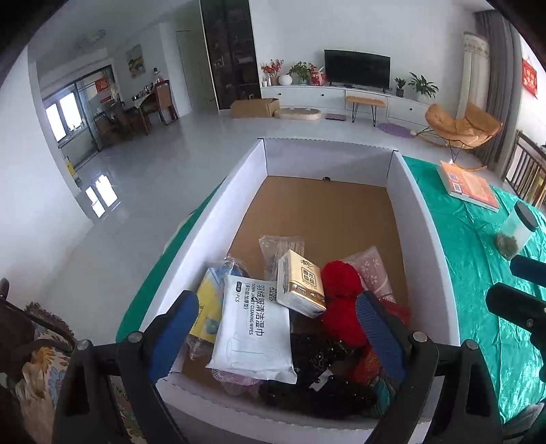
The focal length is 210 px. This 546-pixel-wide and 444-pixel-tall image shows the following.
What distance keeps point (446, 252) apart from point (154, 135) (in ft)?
12.901

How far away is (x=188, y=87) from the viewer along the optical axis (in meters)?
3.181

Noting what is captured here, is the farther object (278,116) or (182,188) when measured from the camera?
(278,116)

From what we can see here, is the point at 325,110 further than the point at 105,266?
Yes

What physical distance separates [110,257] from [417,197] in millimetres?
1689

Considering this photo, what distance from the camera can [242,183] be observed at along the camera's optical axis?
1.156ft

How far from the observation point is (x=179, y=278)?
0.208 metres

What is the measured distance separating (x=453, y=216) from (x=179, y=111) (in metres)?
4.389

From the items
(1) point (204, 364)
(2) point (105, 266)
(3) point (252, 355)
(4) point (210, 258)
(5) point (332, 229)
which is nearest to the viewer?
(3) point (252, 355)

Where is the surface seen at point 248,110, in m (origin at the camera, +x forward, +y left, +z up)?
(2.457, 0.359, 1.677)

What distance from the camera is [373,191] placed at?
0.415 m

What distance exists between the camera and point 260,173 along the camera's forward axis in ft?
1.437

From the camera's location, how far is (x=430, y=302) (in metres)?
0.184

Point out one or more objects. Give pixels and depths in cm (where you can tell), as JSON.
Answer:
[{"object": "white wipes pack", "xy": [254, 328], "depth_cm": 17.3}, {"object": "orange book", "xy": [469, 186]}, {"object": "black lid", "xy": [526, 216]}, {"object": "white cardboard box", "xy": [427, 219], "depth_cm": 22.6}, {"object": "gold tissue pack", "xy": [300, 283], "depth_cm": 21.0}]

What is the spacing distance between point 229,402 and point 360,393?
143mm

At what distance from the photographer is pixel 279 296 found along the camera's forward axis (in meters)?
0.199

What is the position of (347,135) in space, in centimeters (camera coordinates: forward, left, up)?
(188.8, -72.9, 101.1)

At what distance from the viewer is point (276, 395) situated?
16.5 cm
